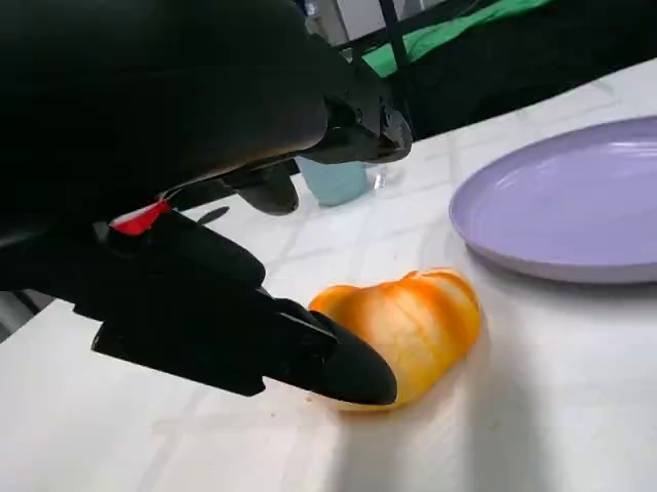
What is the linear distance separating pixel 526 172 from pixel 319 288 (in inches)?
7.63

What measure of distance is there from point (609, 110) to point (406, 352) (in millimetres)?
379

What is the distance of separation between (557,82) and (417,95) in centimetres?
24.4

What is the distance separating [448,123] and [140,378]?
27.29 inches

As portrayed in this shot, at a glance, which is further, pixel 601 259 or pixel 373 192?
pixel 373 192

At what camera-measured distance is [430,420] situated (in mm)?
184

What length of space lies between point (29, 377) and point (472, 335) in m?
0.42

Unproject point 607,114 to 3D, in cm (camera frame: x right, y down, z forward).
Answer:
(27.0, -13.3, 39.5)

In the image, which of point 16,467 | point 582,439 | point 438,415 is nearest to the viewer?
point 582,439

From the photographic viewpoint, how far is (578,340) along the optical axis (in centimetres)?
18.9

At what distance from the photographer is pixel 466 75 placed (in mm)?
739

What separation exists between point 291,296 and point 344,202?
166mm

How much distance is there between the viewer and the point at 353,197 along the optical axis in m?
0.46

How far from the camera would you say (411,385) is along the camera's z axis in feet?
0.60

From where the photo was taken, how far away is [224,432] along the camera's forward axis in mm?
228

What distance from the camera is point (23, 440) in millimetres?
302

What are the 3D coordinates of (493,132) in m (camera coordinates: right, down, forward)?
(0.187, -0.136, 0.473)

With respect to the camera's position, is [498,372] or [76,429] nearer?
[498,372]

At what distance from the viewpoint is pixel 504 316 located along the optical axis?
0.22 m

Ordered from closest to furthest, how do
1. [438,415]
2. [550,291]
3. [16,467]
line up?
[438,415] → [550,291] → [16,467]

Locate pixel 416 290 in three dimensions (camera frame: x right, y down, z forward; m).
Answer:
(0.041, 0.022, 0.202)

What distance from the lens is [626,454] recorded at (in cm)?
14.2

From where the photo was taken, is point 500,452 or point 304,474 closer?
point 500,452
